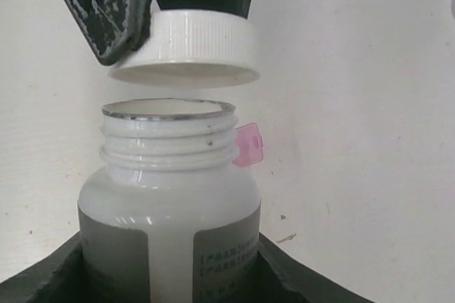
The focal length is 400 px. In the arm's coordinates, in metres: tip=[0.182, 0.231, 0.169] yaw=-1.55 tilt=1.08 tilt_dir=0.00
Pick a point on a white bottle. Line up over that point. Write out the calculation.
White bottle: at (170, 210)
Going straight down, the gripper lands at: (172, 234)
Offset right in the image ≈ -0.002 m
Offset up in the image ≈ 0.000 m
Image right, in the arm's axes = (cos(yaw), sin(yaw)) = (cos(-1.55), sin(-1.55)) = (0.021, -1.000)
Image up, in the arm's axes = (-sin(yaw), cos(yaw)) = (1.000, 0.021)
Move = offset right · image right + offset up · image up = -0.002 · (0.021, -1.000) + 0.000 · (1.000, 0.021) = (0.000, 0.002) m
Goal = tip + move = (0.182, 0.231) + (0.000, 0.002) = (0.182, 0.233) m
Distance to move = √(0.000² + 0.002²) = 0.002 m
Lined up before the move (within 0.02 m)? 0.002 < 0.02, so yes
